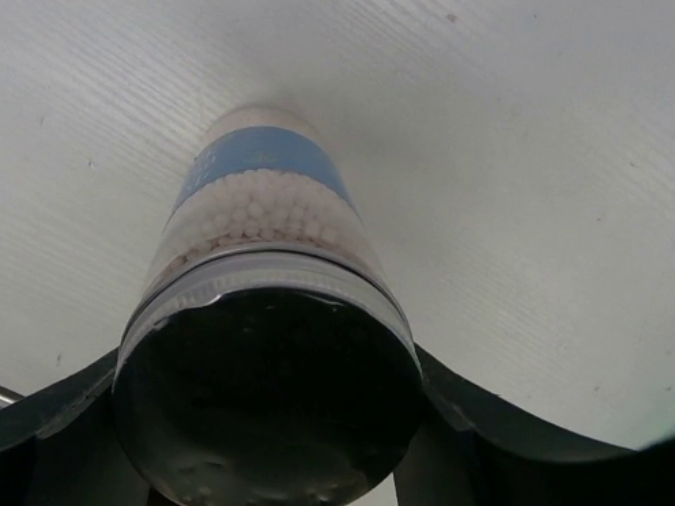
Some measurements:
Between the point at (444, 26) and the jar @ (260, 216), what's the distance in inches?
5.5

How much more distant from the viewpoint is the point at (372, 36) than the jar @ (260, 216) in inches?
3.9

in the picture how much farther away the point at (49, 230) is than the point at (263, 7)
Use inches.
1.2

